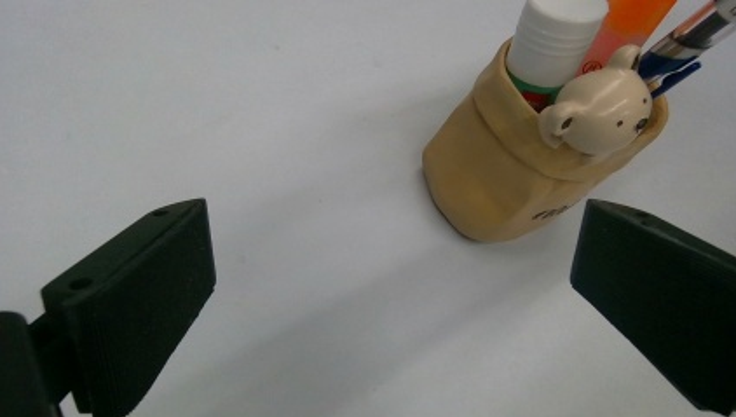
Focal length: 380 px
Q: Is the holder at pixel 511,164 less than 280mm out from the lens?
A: Yes
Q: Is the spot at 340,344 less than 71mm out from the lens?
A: No
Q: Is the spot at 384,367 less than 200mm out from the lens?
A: Yes
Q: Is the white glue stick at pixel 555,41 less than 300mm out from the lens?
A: Yes
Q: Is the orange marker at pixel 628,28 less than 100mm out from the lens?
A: No
